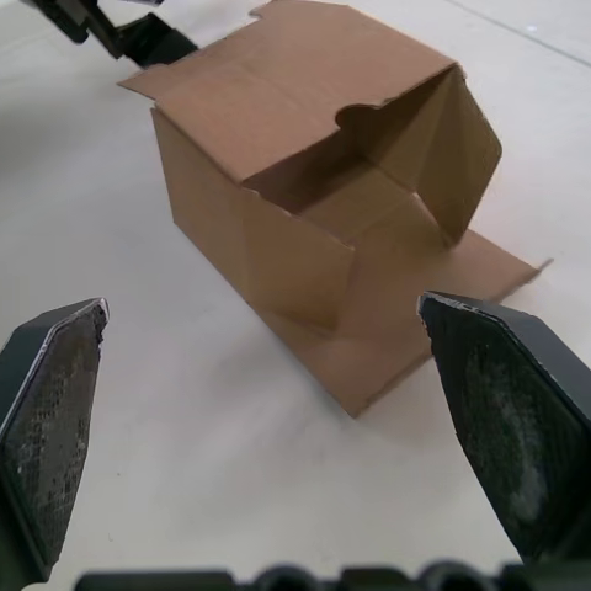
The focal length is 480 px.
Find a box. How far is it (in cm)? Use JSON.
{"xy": [383, 165], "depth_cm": 25.0}
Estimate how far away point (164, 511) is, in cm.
17.5
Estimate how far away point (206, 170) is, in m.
0.190
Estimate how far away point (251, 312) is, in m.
0.220
